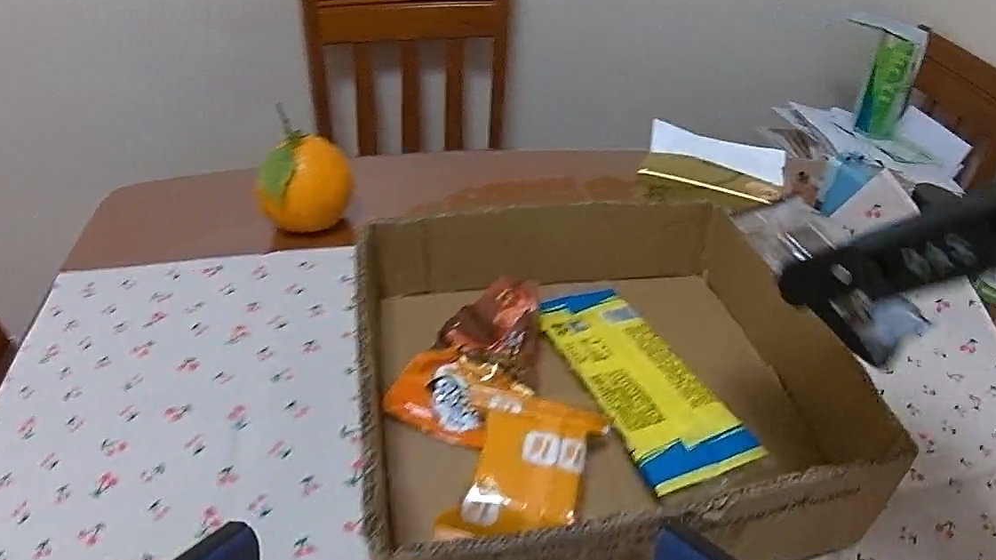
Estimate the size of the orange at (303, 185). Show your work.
True size ≈ 8.1 cm
Edges: (285, 231), (323, 138)
Size in the image = √((323 - 285)² + (231 - 138)²) = 100 px
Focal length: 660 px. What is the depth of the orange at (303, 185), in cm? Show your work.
Depth = focal length × true size / size in the image = 660 × 8.1 / 100 = 53.5 cm
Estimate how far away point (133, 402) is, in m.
0.384
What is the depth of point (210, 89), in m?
1.137
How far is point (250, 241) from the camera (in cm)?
52.3
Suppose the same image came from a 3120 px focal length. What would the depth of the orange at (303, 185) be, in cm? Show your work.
Depth = focal length × true size / size in the image = 3120 × 8.1 / 100 = 252.7 cm
